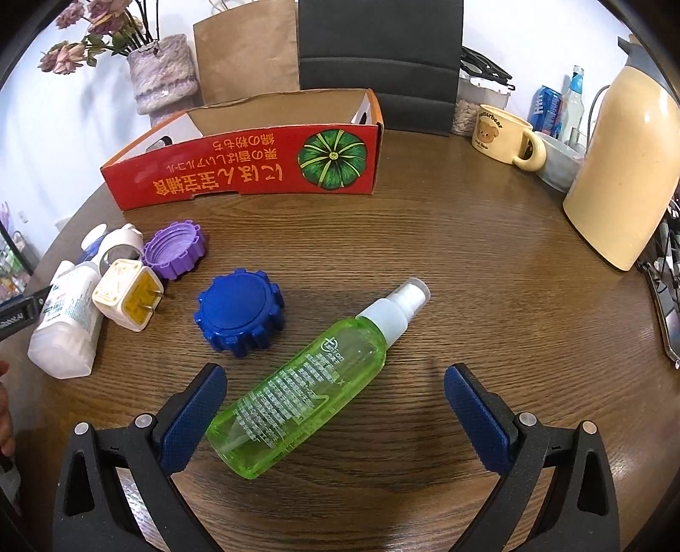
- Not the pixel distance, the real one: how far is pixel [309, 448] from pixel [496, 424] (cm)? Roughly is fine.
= 8
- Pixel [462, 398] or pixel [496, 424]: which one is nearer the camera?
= pixel [496, 424]
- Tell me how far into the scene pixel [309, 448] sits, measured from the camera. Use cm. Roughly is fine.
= 11
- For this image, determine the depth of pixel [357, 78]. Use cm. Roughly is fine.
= 30
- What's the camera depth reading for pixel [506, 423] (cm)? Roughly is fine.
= 6
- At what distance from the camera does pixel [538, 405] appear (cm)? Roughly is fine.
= 11
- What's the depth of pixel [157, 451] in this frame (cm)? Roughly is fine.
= 5
